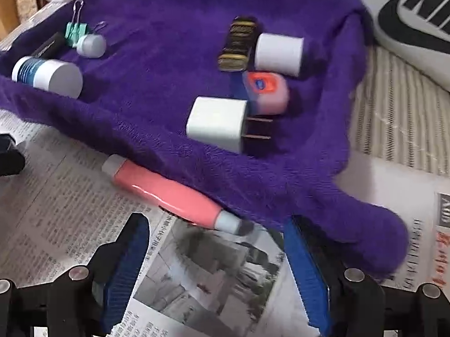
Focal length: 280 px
The pink tube located at x=182, y=200 width? Give it in cm. -> 1.6
the depth at the white cap located at x=277, y=53? Give it in cm. -> 18.1
The pink tube located at x=182, y=200 from the towel located at x=164, y=29, distance? Give it in cm. -> 19.4
Out of the towel located at x=164, y=29 and the pink tube located at x=182, y=200, which is closer in? -> pink tube
